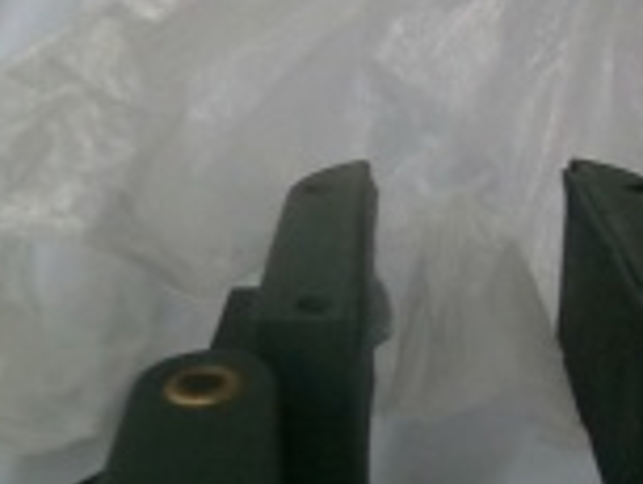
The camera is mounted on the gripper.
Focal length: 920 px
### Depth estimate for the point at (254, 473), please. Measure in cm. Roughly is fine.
Close to 6 centimetres.

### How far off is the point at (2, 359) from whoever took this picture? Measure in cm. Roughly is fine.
Looks like 12 centimetres.

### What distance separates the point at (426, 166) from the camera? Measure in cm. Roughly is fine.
Looks like 13 centimetres.

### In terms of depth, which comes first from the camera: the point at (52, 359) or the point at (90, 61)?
The point at (52, 359) sits closer.

